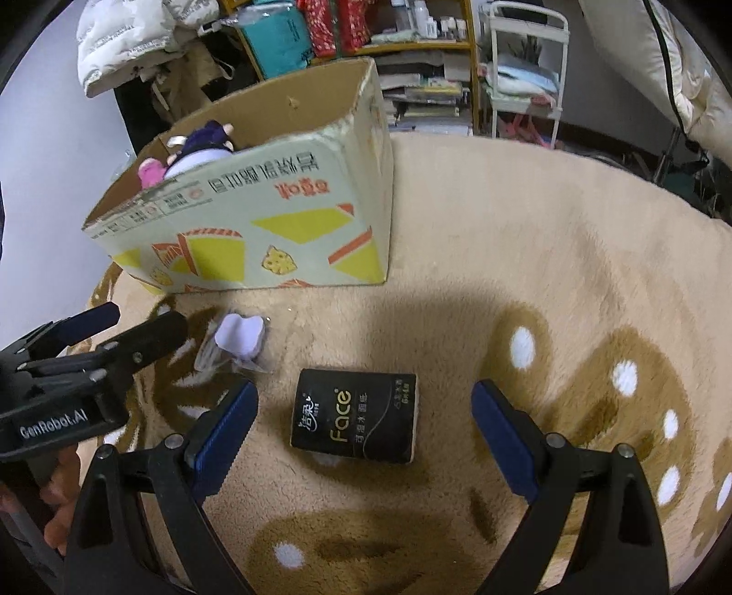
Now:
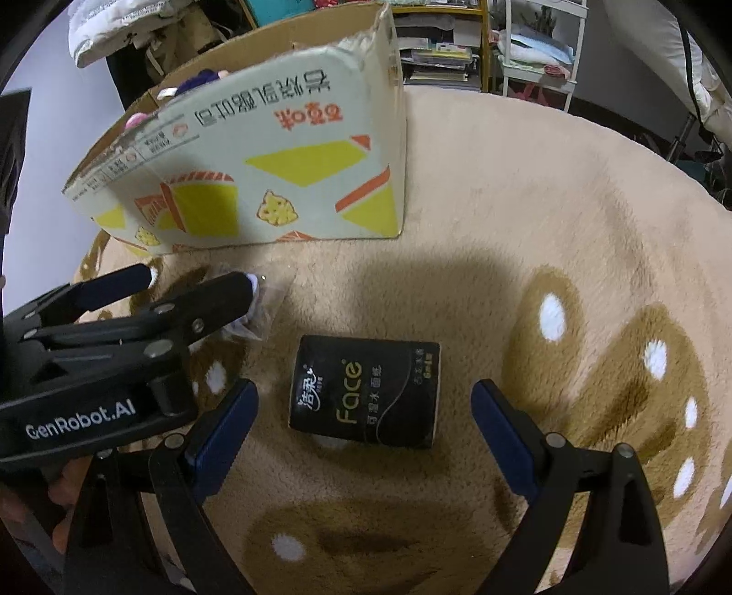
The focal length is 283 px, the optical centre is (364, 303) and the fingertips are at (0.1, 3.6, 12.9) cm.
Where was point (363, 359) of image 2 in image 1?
[352, 388]
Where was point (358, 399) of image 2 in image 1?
[348, 421]
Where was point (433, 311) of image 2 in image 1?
[413, 347]
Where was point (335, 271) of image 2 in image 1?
[329, 313]
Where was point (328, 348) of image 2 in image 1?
[323, 380]
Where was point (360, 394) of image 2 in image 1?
[349, 417]
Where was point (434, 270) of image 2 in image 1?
[415, 310]
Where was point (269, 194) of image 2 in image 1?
[272, 248]
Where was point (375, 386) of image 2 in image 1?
[362, 410]
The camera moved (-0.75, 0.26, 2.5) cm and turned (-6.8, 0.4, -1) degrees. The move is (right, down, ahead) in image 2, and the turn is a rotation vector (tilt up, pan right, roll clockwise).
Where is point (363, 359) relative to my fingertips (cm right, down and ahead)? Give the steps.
Same point in image 1: (352, 388)
Lens distortion: small
Without the rotation = (352, 388) rotated by (6.8, -0.4, 1) degrees = (349, 352)
Parallax in x = 349 - 363 = -14 px
Pixels from centre = 349 - 364 = -15 px
Depth = (focal length * move right - pixels from centre * move ahead) / parallax = (283 * (-0.75) - (-15) * 2.5) / (-14) = (-212.25 - (-37.5)) / (-14) = -174.75 / (-14) = 12.5 cm
Right of the camera = (x - centre x) * depth / focal length = (363 - 364) * 12.5 / 283 = 0.0 cm
Down from the camera = (y - centre y) * depth / focal length = (359 - 303) * 12.5 / 283 = 2.5 cm
From the fingertips = (right, down, depth) - fingertips = (0.0, 2.5, 12.5) - (0.1, 3.6, 12.9) = (-0.1, -1.1, -0.4) cm
Is that point where the fingertips would close? maybe
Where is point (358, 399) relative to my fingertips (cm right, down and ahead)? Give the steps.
Same point in image 1: (348, 421)
Lens distortion: too large to triangulate
Depth ≈ 11.2 cm
Right of the camera = (x - centre x) * depth / focal length = (358 - 364) * 11.2 / 283 = -0.2 cm
Down from the camera = (y - centre y) * depth / focal length = (399 - 303) * 11.2 / 283 = 3.8 cm
From the fingertips = (right, down, depth) - fingertips = (-0.2, 3.8, 11.2) - (0.1, 3.6, 12.9) = (-0.3, 0.2, -1.7) cm
Is that point where the fingertips would close? yes
